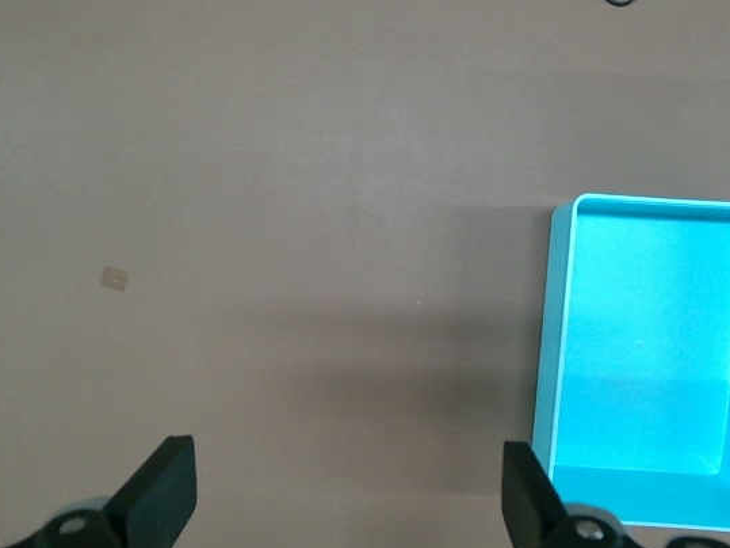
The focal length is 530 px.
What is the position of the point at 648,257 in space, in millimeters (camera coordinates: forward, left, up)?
(570, -317, 19)

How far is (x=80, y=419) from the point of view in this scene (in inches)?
25.16

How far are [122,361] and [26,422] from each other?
14.3 centimetres

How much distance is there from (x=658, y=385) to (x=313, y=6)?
1.891 ft

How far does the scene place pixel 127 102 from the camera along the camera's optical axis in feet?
1.950

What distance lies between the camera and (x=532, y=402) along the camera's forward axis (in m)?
0.598

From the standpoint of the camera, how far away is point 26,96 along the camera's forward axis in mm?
602

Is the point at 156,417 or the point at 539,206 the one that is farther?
the point at 156,417

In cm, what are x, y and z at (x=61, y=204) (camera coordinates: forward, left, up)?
(61.2, 34.8, 8.1)

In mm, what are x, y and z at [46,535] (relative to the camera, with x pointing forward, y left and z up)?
(107, 63, -52)

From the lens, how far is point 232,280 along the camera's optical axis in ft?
1.995

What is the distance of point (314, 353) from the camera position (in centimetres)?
61.0

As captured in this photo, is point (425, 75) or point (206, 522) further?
point (206, 522)

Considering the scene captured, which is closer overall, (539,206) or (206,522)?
(539,206)

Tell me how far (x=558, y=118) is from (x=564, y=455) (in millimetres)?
383

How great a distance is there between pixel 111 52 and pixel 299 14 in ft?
0.709

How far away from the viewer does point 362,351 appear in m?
0.606

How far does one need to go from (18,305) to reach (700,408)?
2.634ft

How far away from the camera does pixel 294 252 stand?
599 millimetres

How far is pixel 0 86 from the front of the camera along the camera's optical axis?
0.602 m

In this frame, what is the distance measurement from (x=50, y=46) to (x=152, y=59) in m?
0.117
